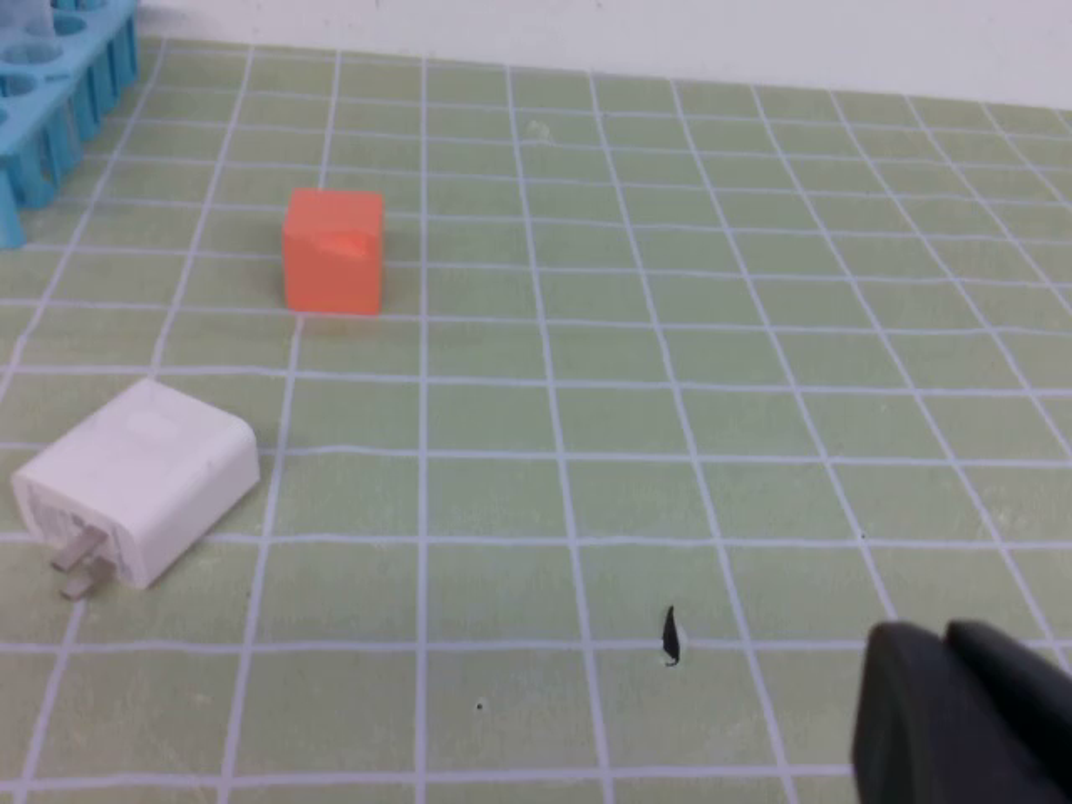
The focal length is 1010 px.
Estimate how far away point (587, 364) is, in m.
0.40
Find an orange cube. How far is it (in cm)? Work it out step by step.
Pixel: (334, 250)
Edges: (332, 190), (332, 314)
Span in the image = 314 − 190 = 124 px
Real span ≈ 4.9 cm
Depth = focal length × real span ÷ span in the image = 1010 × 4.9 ÷ 124 = 39.9 cm
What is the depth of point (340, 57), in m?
0.59
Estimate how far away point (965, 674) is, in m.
0.10
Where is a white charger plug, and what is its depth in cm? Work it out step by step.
Pixel: (138, 479)
Edges: (89, 418), (186, 550)
Span in the image = √((186 − 89)² + (550 − 418)²) = 164 px
Real span ≈ 5.0 cm
Depth = focal length × real span ÷ span in the image = 1010 × 5.0 ÷ 164 = 30.8 cm
